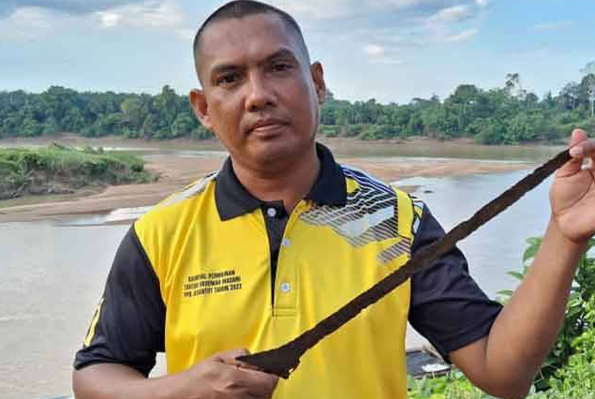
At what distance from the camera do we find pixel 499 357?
1140 millimetres

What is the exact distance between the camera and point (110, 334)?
3.91 feet

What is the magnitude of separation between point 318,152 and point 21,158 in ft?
96.9

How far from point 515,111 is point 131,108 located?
26.7 metres

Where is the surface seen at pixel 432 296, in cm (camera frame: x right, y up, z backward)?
(21, -15, -118)

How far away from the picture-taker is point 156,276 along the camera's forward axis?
3.84 ft

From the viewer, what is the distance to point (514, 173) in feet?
90.3

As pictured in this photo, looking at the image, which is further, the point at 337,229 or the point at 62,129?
the point at 62,129

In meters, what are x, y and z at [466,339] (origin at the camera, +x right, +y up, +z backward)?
(0.26, -0.22, -1.18)

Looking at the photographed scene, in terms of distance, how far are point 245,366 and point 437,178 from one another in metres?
26.5

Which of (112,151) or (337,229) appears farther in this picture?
(112,151)

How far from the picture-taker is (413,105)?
56112 mm

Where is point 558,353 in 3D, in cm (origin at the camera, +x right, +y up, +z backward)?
(174, -103, -502)

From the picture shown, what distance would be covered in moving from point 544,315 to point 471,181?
2523 cm

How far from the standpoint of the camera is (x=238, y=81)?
3.95ft

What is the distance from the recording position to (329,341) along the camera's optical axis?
1114mm

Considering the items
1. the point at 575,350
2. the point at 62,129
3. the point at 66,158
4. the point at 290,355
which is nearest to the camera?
the point at 290,355

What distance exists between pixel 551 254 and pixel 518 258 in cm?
1259

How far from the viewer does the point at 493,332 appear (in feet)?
3.79

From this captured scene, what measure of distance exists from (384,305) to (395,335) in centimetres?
6

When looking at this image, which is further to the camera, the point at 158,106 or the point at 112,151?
the point at 158,106

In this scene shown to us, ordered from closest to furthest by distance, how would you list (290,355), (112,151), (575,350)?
(290,355)
(575,350)
(112,151)

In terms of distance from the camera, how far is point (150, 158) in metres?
40.1
